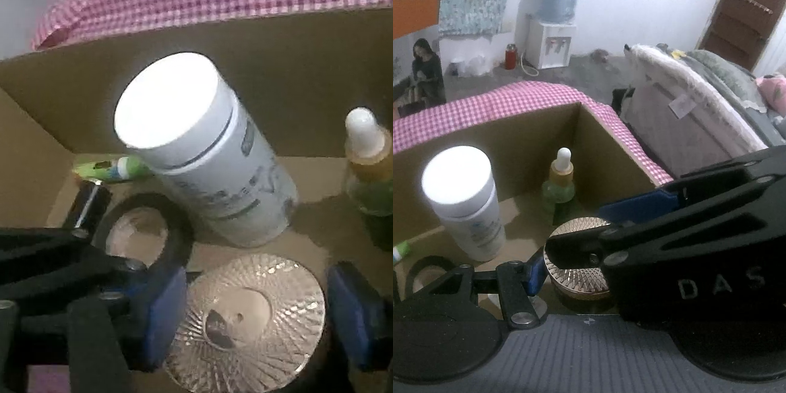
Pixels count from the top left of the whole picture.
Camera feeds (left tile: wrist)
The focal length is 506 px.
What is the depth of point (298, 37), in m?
0.208
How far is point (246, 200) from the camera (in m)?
0.236
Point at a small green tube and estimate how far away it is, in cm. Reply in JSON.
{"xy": [107, 169], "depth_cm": 32.9}
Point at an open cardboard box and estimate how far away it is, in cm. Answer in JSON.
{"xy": [296, 51], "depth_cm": 21.6}
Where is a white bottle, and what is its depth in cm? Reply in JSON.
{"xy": [208, 152], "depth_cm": 20.6}
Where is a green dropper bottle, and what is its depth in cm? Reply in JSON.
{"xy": [380, 179], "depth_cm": 19.1}
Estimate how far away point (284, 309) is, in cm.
15.4
